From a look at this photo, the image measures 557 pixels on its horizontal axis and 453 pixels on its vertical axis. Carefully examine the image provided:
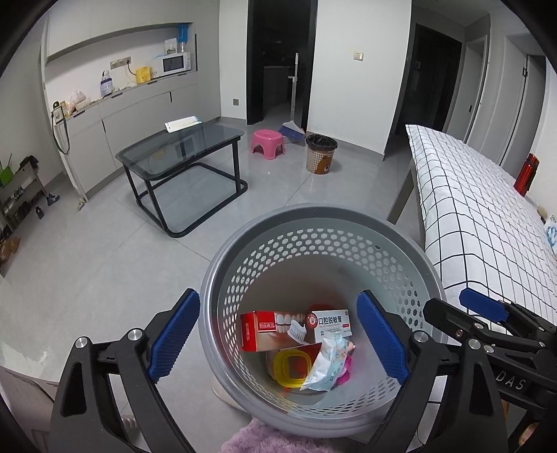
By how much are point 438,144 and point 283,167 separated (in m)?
1.351

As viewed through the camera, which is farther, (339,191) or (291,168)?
(291,168)

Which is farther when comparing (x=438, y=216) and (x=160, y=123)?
(x=160, y=123)

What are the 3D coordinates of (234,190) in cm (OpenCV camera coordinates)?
(-31.8, -29.9, 147.4)

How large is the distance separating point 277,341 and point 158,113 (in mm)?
2375

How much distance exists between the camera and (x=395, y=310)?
259 millimetres

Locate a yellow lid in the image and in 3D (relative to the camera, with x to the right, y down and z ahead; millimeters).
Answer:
(291,366), at (22, 239, 329)

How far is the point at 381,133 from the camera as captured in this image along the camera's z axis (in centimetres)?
185.5

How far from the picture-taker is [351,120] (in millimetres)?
1919

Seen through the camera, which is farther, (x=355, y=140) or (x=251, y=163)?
(x=355, y=140)

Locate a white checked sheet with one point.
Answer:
(470, 209)

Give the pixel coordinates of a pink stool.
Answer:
[266, 139]

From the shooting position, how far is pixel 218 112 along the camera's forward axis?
8.228ft

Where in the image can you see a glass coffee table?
(181, 146)

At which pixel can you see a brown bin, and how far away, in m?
[320, 153], 1.546 m

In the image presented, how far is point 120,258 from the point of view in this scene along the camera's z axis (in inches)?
40.19

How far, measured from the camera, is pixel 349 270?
325mm

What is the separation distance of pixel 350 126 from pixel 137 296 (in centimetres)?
233.6

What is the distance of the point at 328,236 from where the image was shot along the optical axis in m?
0.300

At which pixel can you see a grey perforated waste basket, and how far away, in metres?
(313,223), 0.285 metres

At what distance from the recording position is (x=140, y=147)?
1.107m

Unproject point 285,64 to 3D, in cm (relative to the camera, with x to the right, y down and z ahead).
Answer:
(10.6, -250.9, 245.3)

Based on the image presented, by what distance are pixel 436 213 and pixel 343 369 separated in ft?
1.025
